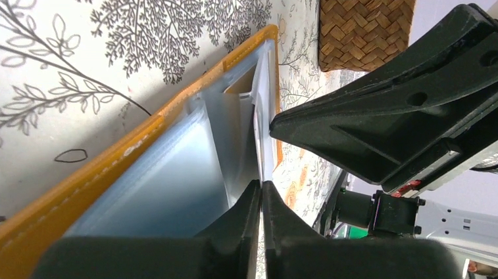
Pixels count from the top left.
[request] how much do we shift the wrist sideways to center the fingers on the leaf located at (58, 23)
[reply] left 1.9 inches
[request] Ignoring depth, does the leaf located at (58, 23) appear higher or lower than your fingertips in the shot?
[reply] higher
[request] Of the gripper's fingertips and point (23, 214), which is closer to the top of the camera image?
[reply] the gripper's fingertips
